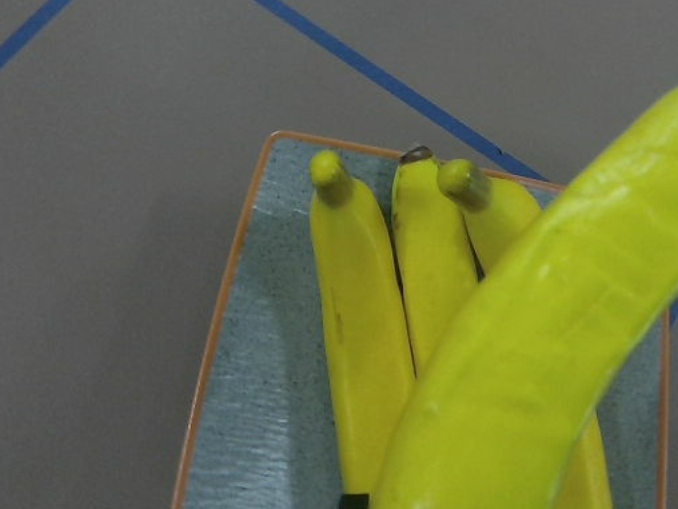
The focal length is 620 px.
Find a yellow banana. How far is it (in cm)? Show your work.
Position in the image: (369, 361)
Edge pixels: (323, 324), (401, 314)
Size in pixels = √((401 - 323)² + (324 - 314)²) = 79 px
Physical size ≈ 3.3 cm
Depth = focal length × physical size / size in pixels = 620 × 3.3 / 79 = 25.9 cm
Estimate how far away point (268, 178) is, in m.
0.290
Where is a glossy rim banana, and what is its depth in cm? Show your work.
Position in the image: (523, 364)
Edge pixels: (524, 233), (652, 325)
Size in pixels = √((652 - 524)² + (325 - 233)²) = 158 px
Physical size ≈ 3.8 cm
Depth = focal length × physical size / size in pixels = 620 × 3.8 / 158 = 14.9 cm
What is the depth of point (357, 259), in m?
0.258
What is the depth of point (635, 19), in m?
0.413
